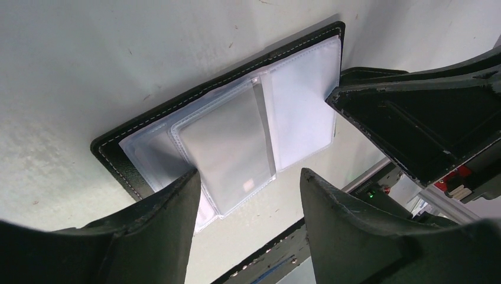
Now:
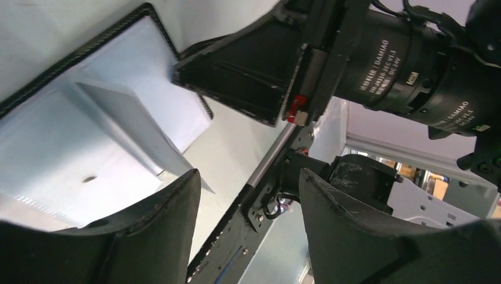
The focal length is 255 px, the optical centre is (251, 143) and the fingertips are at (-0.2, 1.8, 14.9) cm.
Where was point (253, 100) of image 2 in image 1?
[407, 152]
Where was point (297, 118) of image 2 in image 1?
[455, 190]
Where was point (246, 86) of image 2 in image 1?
[408, 137]
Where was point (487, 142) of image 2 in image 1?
out of view
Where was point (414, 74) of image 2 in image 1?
out of view
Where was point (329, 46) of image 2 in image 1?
out of view
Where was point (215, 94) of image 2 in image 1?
[368, 130]
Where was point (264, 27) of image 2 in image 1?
[469, 89]
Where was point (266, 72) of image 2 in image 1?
[440, 133]
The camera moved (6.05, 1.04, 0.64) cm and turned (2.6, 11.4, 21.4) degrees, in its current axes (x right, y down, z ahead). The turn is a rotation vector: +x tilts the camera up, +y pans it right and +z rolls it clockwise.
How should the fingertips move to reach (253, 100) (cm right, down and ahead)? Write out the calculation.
In image 1: (407, 152)
Lens distortion: small
With the camera's turn undone = (407, 152) rotated by (-2.6, -11.4, -21.4) degrees = (340, 119)
Disparity in x = 340 − 253 = 87 px
Pixels from centre = 340 − 251 = 89 px
Depth = (focal length × move right − pixels from centre × move ahead) ÷ disparity = (255 × 6.05 − 89 × 0.64) ÷ 87 = (1542.75 − 56.96) ÷ 87 = 1485.79 ÷ 87 = 17.1 cm
Right of the camera = (x − centre x) × depth ÷ focal length = (253 − 251) × 17.1 ÷ 255 = 0.1 cm
Down from the camera = (y − centre y) × depth ÷ focal length = (100 − 143) × 17.1 ÷ 255 = -2.9 cm
From the fingertips = (right, down, depth) − fingertips = (0.1, -2.9, 17.1) − (-0.2, 1.8, 14.9) = (0.3, -4.7, 2.2) cm
Would closing now pinch that exact spot? no
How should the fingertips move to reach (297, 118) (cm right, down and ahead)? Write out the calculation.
In image 1: (455, 190)
Lens distortion: small
With the camera's turn undone = (455, 190) rotated by (-2.6, -11.4, -21.4) degrees = (388, 135)
Disparity in x = 388 − 297 = 91 px
Pixels from centre = 388 − 251 = 137 px
Depth = (focal length × move right − pixels from centre × move ahead) ÷ disparity = (255 × 6.05 − 137 × 0.64) ÷ 91 = (1542.75 − 87.68) ÷ 91 = 1455.07 ÷ 91 = 16.0 cm
Right of the camera = (x − centre x) × depth ÷ focal length = (297 − 251) × 16.0 ÷ 255 = 2.9 cm
Down from the camera = (y − centre y) × depth ÷ focal length = (118 − 143) × 16.0 ÷ 255 = -1.6 cm
From the fingertips = (right, down, depth) − fingertips = (2.9, -1.6, 16.0) − (-0.2, 1.8, 14.9) = (3.1, -3.4, 1.1) cm
Would closing now pinch that exact spot? no
